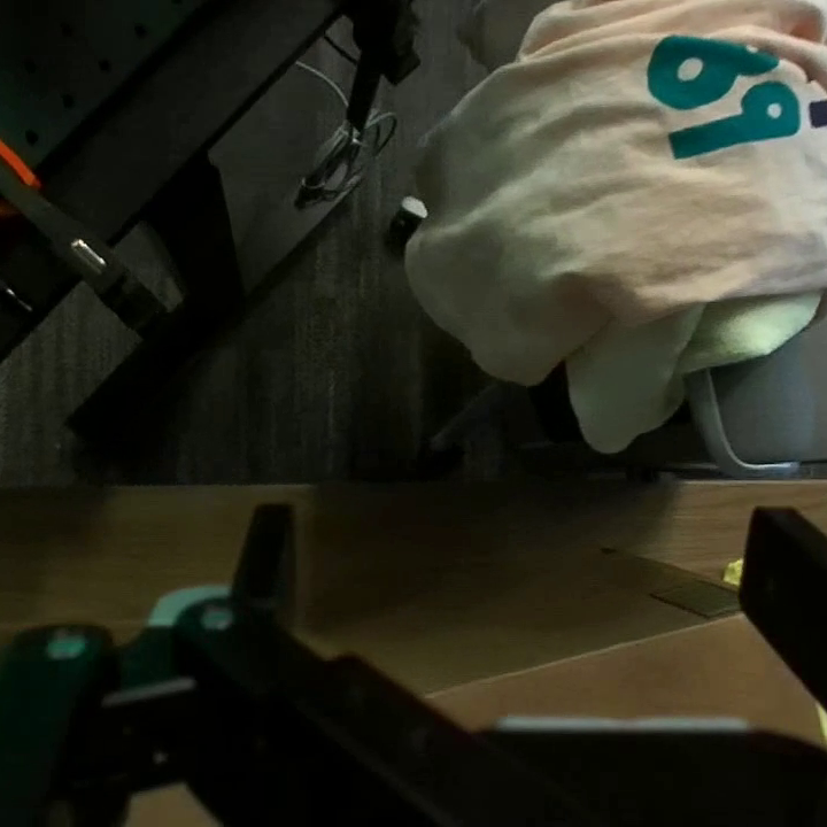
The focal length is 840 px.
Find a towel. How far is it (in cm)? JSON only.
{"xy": [649, 174], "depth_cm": 34.0}
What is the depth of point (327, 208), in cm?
137.3
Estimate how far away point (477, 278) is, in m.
0.410
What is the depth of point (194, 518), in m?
0.687
